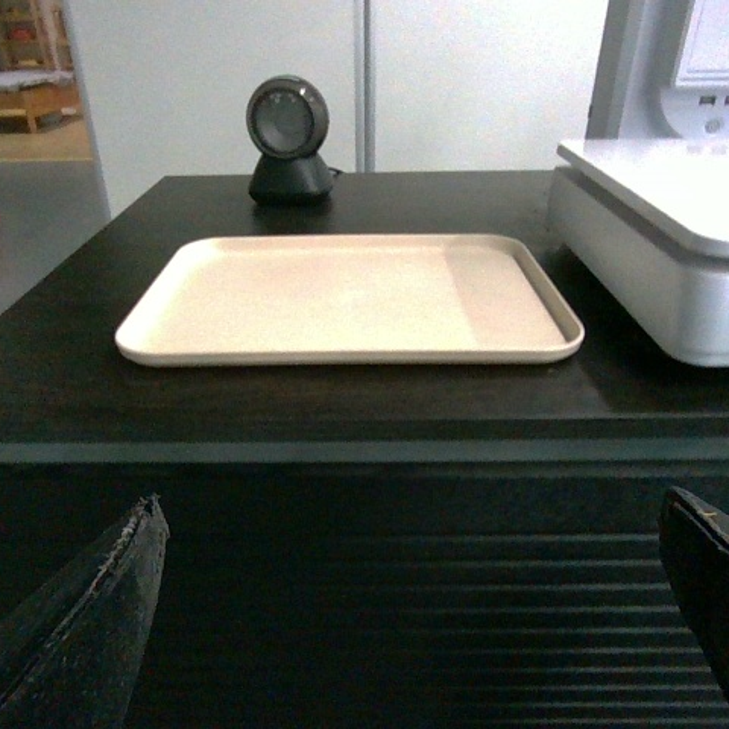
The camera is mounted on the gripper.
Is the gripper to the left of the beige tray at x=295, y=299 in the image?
Nope.
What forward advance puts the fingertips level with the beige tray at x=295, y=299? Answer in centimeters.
37 centimeters.
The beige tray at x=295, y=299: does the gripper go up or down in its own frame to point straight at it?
Down.
